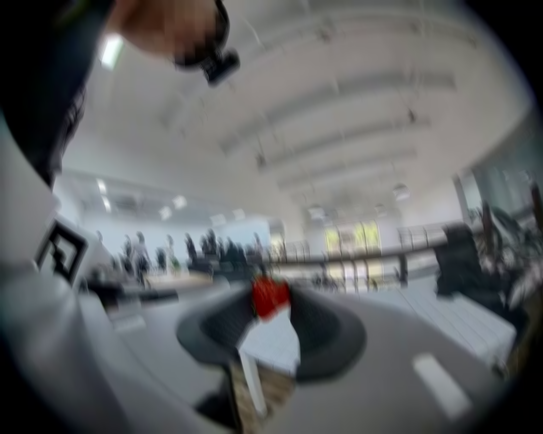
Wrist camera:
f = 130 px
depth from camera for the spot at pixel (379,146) Approx. 2.91 m.
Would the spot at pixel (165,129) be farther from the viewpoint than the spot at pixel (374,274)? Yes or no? No.
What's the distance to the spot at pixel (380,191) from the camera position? Approx. 4.79 m.
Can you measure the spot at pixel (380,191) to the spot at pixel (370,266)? Approx. 3.82 m.
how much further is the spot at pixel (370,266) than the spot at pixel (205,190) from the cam Approx. 3.01 m.
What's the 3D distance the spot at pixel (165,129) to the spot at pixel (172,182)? Approx. 1.08 m.
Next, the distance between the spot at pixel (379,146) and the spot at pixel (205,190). Approx. 5.04 m.
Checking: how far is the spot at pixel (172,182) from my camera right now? Approx. 1.91 m.
